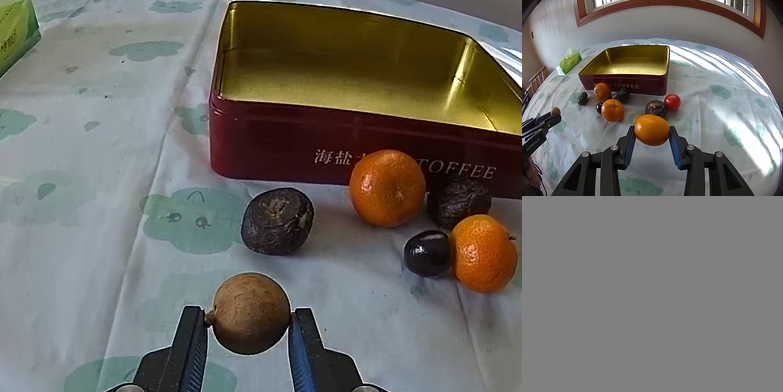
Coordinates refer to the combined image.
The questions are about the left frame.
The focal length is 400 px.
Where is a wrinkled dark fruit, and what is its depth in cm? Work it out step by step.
Location: (278, 221)
Edges: (243, 213), (311, 228)
Size in pixels = √((311 − 243)² + (228 − 213)²) = 70 px
Actual size ≈ 3.3 cm
Distance from the camera = focal length × actual size / size in pixels = 400 × 3.3 / 70 = 18.9 cm
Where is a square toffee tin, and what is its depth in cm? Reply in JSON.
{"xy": [298, 138], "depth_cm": 20.8}
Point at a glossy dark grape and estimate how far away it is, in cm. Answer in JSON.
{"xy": [427, 254], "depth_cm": 17.8}
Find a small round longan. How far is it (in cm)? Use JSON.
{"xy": [252, 313], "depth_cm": 11.2}
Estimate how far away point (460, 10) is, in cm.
60.8
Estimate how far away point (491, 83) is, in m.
0.29
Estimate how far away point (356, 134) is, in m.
0.20
